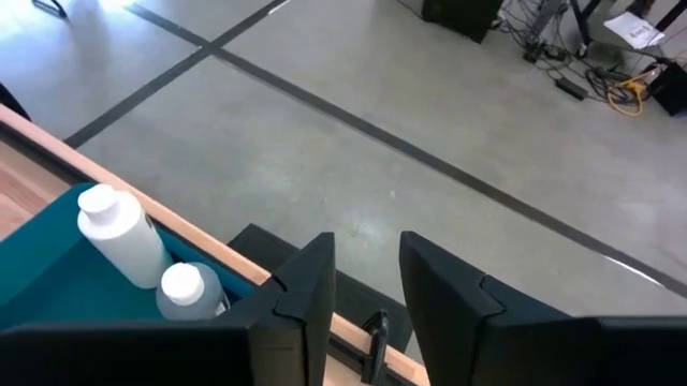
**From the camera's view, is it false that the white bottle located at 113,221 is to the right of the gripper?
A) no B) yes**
B

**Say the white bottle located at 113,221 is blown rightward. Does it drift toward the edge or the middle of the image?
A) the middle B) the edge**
A

